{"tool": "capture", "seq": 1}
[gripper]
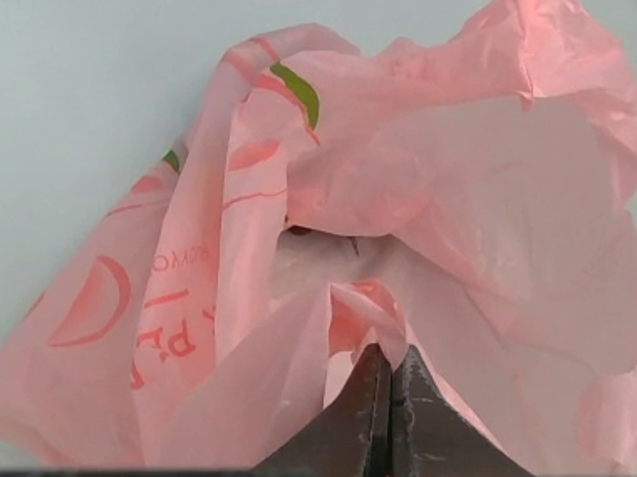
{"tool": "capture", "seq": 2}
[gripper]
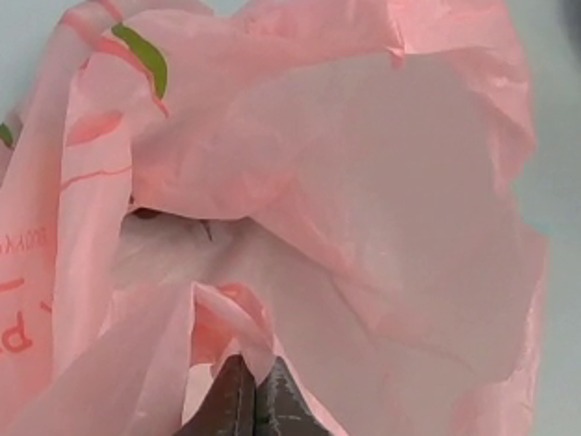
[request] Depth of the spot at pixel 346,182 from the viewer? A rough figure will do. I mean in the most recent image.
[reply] The spot at pixel 346,182 sits about 33 cm away.
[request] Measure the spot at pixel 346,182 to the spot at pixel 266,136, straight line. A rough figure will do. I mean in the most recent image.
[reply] Straight line: 4 cm.
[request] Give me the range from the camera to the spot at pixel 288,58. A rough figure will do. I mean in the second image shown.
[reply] It's roughly 27 cm from the lens.
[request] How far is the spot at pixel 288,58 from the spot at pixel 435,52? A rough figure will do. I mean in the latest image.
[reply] Looks like 6 cm.
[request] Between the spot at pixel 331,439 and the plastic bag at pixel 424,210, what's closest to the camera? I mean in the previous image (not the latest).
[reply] Should be the spot at pixel 331,439.
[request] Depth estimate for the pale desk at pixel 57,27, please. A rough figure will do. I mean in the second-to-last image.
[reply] Somewhere near 49 cm.
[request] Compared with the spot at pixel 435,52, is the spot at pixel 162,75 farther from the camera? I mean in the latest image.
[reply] yes
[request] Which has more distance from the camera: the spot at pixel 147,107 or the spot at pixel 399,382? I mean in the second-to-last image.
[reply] Probably the spot at pixel 147,107.
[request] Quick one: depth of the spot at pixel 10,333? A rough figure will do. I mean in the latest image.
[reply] That's 30 cm.
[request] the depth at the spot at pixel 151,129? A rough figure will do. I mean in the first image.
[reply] I'd say 45 cm.
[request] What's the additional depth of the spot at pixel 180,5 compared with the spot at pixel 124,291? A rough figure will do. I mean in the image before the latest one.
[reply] It's 13 cm farther away.
